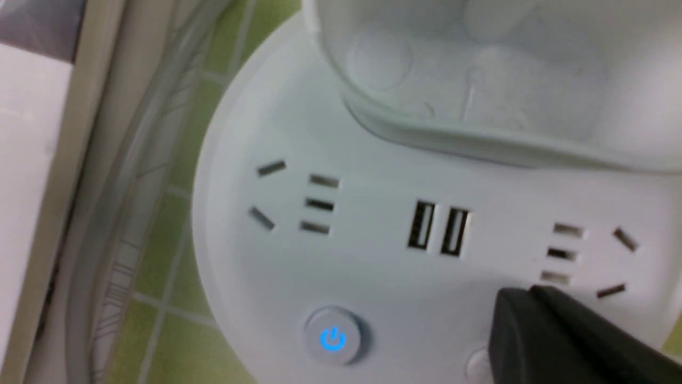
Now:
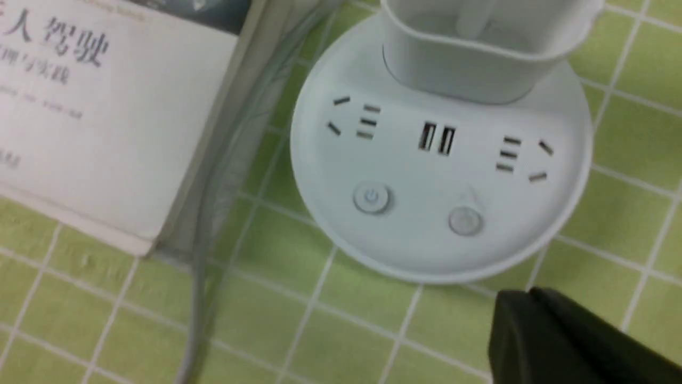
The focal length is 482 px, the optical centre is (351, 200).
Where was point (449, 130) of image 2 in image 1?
[459, 212]
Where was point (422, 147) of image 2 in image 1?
[413, 244]
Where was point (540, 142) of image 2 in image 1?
[615, 230]
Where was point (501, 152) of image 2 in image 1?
[549, 250]
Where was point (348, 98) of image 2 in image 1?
[283, 163]
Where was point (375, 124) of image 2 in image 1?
[331, 207]
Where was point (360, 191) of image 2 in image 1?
[315, 329]
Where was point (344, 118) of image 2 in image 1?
[278, 199]
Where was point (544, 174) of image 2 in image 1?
[622, 286]
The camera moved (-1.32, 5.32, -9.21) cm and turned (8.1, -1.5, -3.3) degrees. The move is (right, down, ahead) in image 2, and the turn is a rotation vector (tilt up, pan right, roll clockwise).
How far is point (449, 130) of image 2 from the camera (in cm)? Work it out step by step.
Match in image 1: (459, 212)
Lens distortion: small
With the camera's turn undone = (459, 212) rotated by (-8.1, 1.5, 3.3) degrees = (471, 288)
Disparity in y = 288 - 130 = 158 px
Pixels from centre = 288 - 200 = 88 px
Depth = (focal length · move down - pixels from centre · move ahead) / disparity = (482 · 5.32 - 88 · (-9.21)) / 158 = (2564.24 - (-810.48)) / 158 = 3374.72 / 158 = 21.4 cm
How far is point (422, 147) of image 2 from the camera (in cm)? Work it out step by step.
Match in image 1: (413, 244)
Lens distortion: small
With the camera's turn undone = (413, 244) rotated by (-8.1, 1.5, 3.3) degrees = (423, 318)
Disparity in y = 318 - 147 = 171 px
Pixels from centre = 318 - 200 = 118 px
Depth = (focal length · move down - pixels from centre · move ahead) / disparity = (482 · 5.32 - 118 · (-9.21)) / 171 = (2564.24 - (-1086.78)) / 171 = 3651.02 / 171 = 21.4 cm
